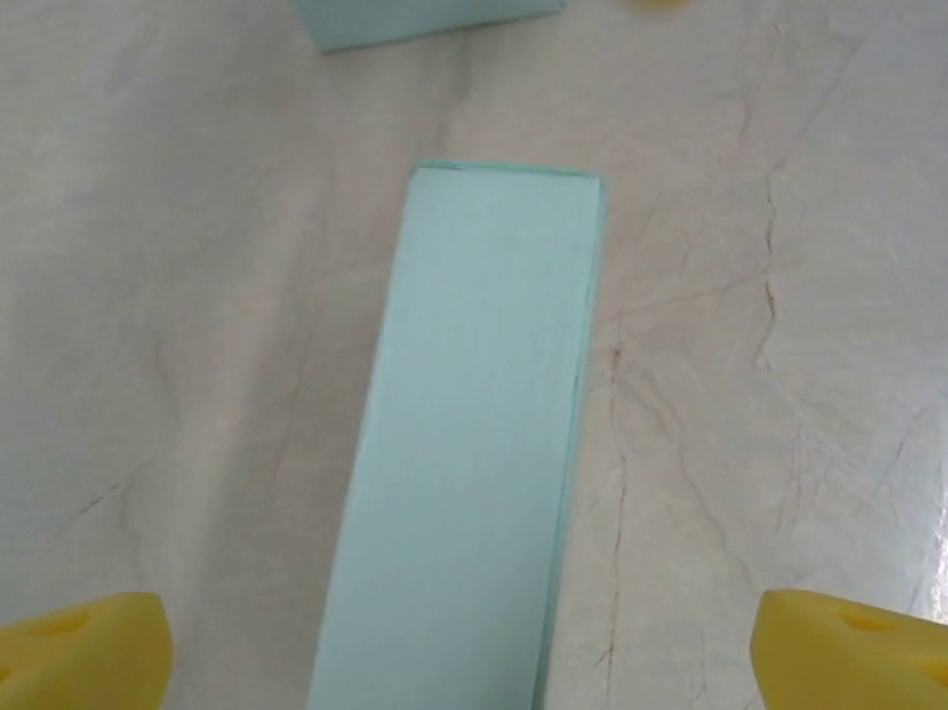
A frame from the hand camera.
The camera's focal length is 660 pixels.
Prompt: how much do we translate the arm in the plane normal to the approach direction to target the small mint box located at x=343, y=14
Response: Left by 4.3 cm / up by 9.0 cm

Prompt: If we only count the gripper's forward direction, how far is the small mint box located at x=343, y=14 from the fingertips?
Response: 21.8 cm

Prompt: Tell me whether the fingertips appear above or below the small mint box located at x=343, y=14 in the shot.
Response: Below

